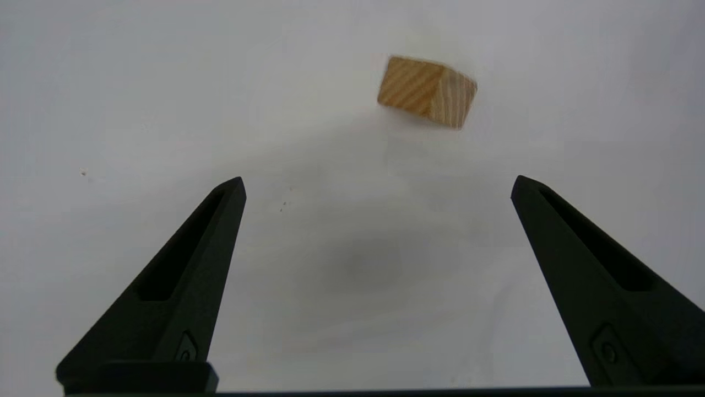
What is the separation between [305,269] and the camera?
0.708 feet

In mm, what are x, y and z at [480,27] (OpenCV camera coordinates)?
(63, -90, 180)

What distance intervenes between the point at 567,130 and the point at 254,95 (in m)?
0.170

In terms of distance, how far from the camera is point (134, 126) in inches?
7.82

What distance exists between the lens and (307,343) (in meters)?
0.228

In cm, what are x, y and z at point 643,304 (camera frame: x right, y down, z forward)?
(5.8, 2.0, 7.1)

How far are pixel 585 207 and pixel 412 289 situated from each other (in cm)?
10.9

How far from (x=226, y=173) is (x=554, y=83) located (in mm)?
185

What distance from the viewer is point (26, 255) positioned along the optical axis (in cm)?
21.9

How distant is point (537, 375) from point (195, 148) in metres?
0.253

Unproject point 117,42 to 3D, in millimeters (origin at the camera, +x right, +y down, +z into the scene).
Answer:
(-129, -86, 188)

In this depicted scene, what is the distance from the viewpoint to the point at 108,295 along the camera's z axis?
224mm

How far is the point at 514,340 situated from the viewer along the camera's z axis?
0.222 metres

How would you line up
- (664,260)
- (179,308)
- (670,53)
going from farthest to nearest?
1. (664,260)
2. (670,53)
3. (179,308)

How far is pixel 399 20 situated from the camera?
0.594 feet

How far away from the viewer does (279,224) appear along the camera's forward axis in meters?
0.209

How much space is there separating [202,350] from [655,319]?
9.6 centimetres

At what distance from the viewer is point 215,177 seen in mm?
204

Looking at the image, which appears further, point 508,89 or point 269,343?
point 269,343

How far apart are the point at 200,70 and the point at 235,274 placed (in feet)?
0.390

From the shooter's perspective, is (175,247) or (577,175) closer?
(175,247)

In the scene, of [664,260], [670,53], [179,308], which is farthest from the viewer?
[664,260]

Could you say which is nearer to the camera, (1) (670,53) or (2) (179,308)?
(2) (179,308)
